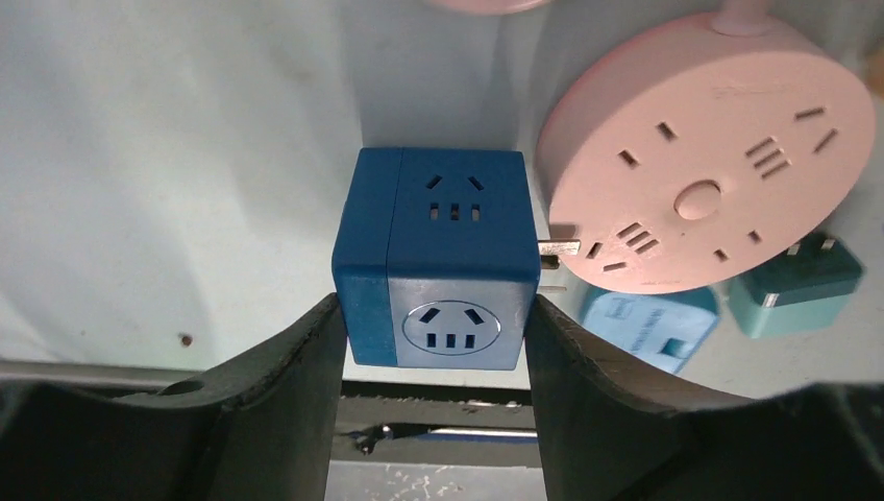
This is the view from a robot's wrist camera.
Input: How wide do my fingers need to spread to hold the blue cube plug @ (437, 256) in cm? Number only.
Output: 5.8
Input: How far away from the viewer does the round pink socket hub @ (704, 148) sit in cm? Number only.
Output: 13.5
